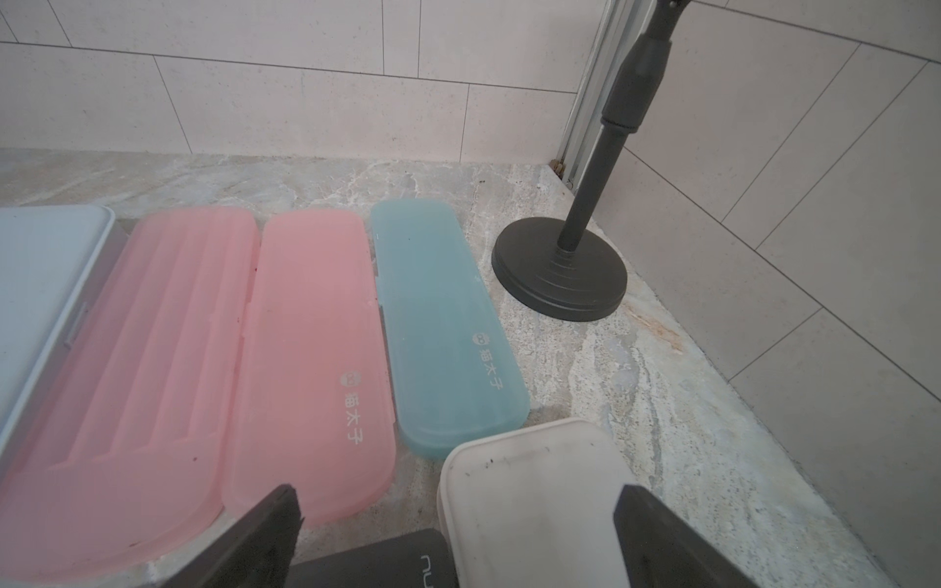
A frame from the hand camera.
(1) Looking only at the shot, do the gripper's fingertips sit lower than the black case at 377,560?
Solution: no
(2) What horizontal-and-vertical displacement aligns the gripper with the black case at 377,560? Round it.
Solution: 3cm to the left; 5cm down
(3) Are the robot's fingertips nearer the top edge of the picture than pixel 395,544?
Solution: yes
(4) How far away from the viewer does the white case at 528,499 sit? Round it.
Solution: ~16cm
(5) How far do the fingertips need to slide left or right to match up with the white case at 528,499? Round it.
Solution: 3cm to the right
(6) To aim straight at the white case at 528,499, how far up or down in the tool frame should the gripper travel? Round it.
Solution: 6cm down
